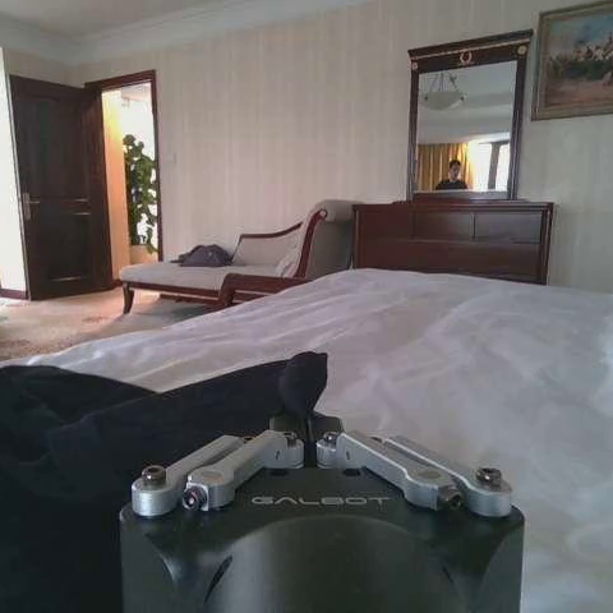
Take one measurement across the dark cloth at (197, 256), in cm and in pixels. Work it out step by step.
True size ≈ 45.4 cm
Endpoints: (179, 256), (230, 256)
Apparent size = 230 − 179 = 51 px
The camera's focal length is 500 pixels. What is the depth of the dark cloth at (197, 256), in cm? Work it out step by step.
Distance from the camera = focal length × true size ÷ apparent size = 500 × 45.4 ÷ 51 = 445.1 cm
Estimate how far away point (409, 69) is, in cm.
338.2
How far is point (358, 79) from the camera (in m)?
3.569
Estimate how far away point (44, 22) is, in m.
4.319
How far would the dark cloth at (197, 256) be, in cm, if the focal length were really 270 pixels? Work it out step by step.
Distance from the camera = focal length × true size ÷ apparent size = 270 × 45.4 ÷ 51 = 240.4 cm
